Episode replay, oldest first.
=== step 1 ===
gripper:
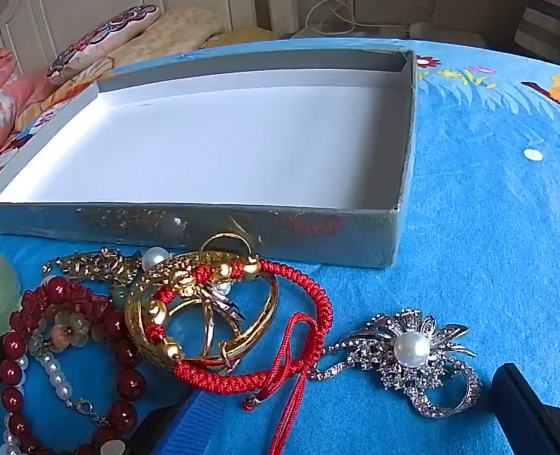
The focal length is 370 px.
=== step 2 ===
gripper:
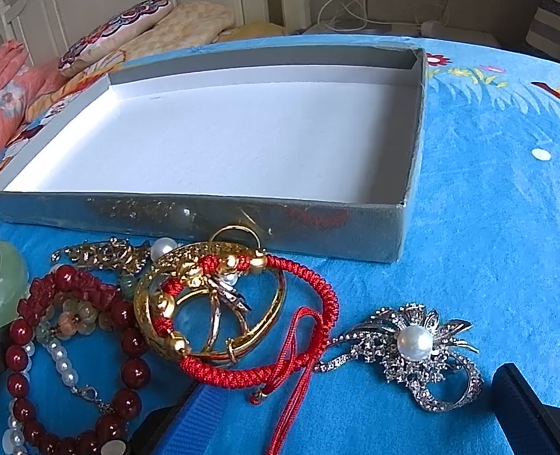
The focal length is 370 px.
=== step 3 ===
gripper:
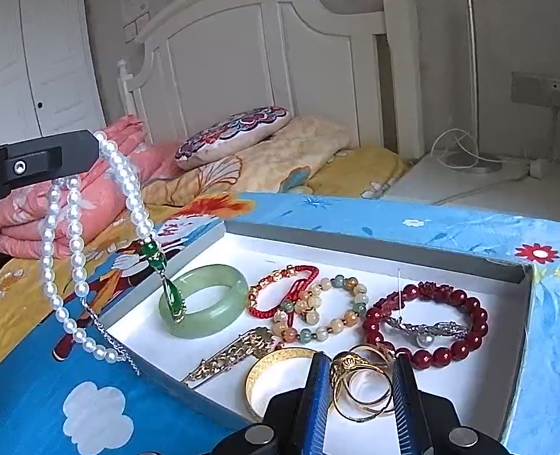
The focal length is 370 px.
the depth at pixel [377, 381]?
about 7.8 inches
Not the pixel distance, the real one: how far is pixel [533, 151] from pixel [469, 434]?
about 41.0 inches
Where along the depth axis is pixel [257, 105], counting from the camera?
about 52.4 inches
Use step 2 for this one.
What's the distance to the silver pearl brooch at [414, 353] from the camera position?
about 4.1 inches
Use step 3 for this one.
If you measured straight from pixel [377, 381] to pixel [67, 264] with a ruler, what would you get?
about 39.7 inches
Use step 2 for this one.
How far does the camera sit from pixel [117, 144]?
about 10.3 inches
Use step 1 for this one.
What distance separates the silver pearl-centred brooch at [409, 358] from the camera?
about 4.1 inches
